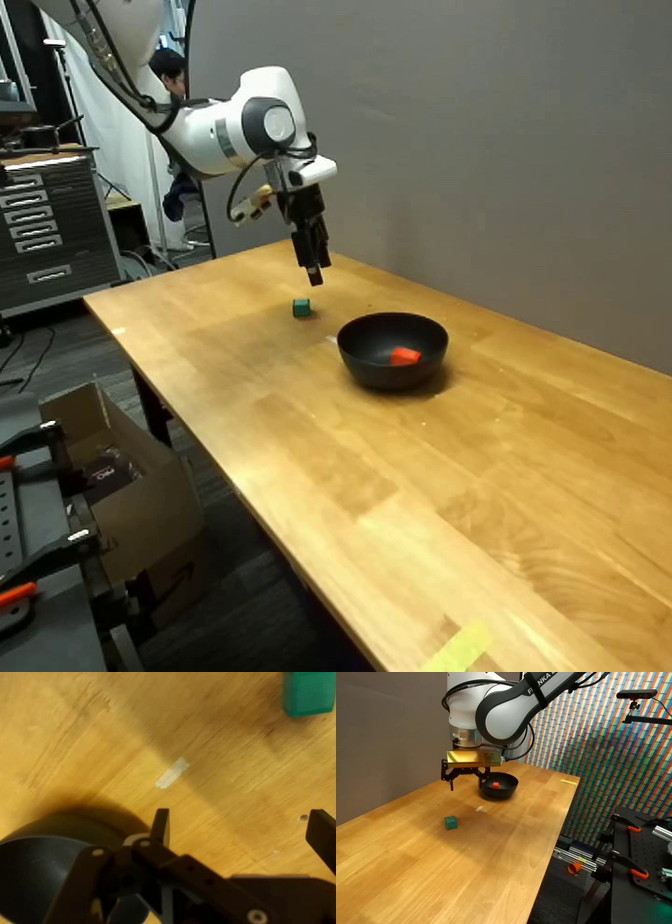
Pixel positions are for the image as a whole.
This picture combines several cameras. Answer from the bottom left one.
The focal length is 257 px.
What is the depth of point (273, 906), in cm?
8.2
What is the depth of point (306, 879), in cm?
9.5
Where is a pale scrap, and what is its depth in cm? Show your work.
Pixel: (172, 773)
Endpoints: (158, 788), (185, 760)
Apparent size = √((185 - 158)² + (788 - 760)²) = 39 px
Actual size ≈ 4.1 cm
Depth = focal length · actual size / apparent size = 257 · 4.1 / 39 = 27.0 cm
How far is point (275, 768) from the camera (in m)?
0.255
